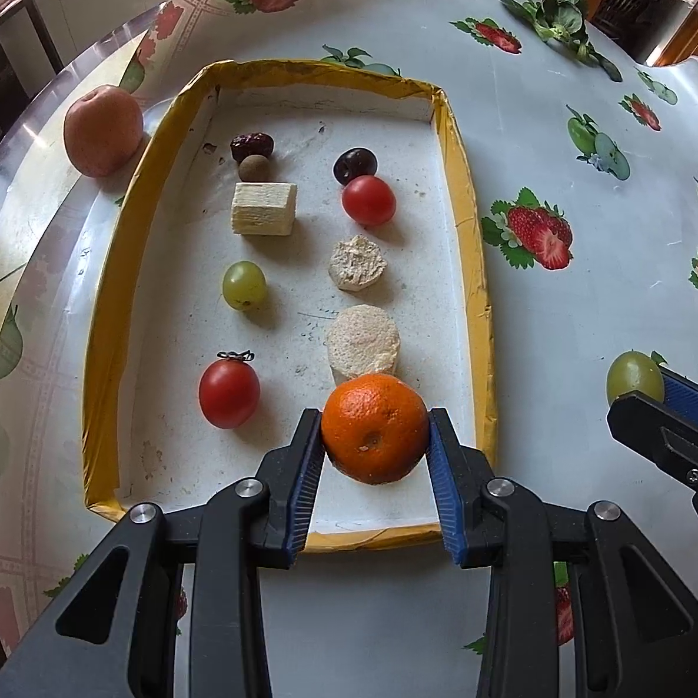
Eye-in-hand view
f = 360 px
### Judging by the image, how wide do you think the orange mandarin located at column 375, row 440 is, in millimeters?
approximately 33 mm

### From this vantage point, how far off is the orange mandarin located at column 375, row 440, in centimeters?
approximately 10.1 cm

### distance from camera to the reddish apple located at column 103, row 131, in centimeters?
approximately 17.5 cm

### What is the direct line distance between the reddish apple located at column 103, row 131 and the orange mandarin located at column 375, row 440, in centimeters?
approximately 26.6 cm

